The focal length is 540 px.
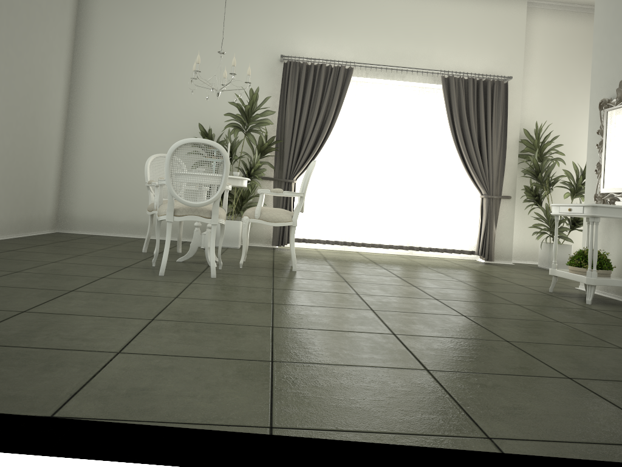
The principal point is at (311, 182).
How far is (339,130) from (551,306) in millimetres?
4164

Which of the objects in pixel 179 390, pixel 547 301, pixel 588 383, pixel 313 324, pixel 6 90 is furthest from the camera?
pixel 6 90

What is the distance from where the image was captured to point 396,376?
201 centimetres

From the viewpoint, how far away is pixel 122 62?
24.5 feet

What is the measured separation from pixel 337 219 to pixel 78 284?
4.53 metres

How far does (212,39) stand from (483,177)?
13.9 feet

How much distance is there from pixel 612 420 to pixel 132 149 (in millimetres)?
6765

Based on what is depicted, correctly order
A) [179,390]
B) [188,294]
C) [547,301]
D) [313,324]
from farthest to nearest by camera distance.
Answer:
[547,301]
[188,294]
[313,324]
[179,390]

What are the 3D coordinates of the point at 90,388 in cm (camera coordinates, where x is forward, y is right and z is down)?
(165, -68, 63)

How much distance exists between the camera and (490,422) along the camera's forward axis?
5.32 feet

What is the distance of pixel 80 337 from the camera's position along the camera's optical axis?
2.21 m

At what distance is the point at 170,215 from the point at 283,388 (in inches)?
101

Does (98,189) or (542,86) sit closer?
(98,189)

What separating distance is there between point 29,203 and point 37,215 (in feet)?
0.96

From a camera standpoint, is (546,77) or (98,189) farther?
(546,77)

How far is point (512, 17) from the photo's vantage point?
787 centimetres

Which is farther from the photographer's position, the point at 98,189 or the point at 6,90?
the point at 98,189

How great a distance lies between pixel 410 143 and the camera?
7664 millimetres

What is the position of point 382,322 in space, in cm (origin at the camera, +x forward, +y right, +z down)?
(297, 40, 77)

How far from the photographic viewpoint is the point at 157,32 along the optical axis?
7505 mm

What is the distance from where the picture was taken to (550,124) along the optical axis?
8.16 meters

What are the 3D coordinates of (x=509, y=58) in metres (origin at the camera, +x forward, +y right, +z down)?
(7.84, 2.91, -1.82)

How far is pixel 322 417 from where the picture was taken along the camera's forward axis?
5.14 feet
